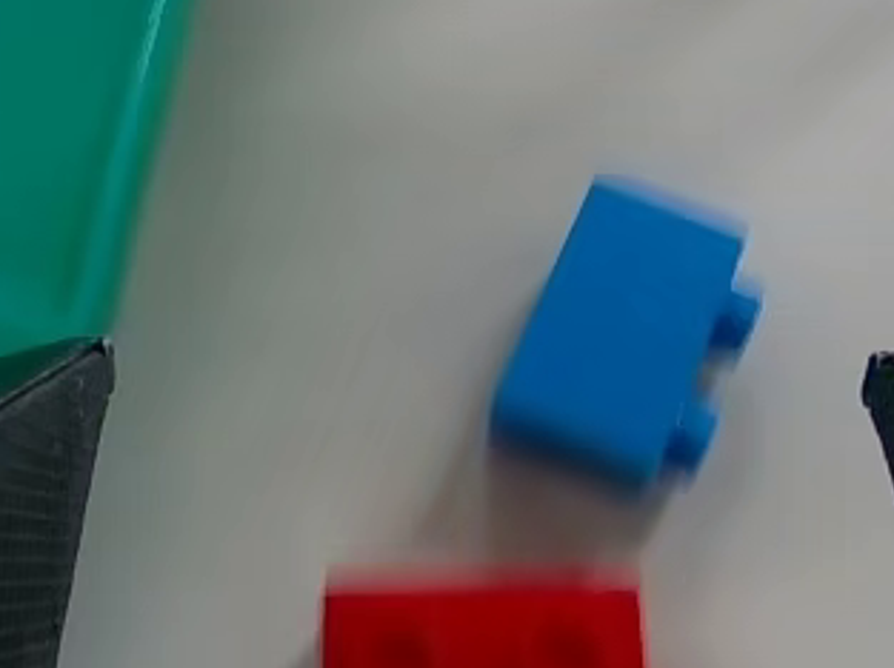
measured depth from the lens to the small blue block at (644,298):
137 mm
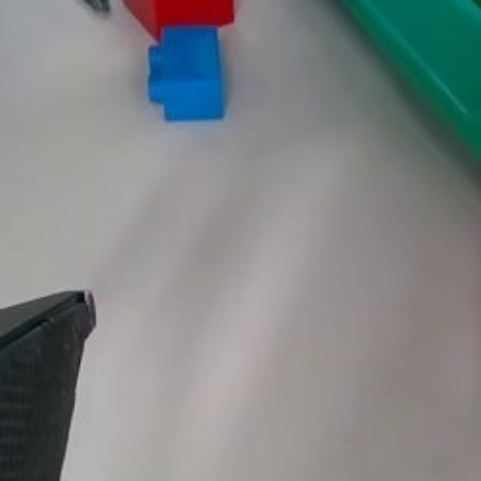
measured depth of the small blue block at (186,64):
241 mm
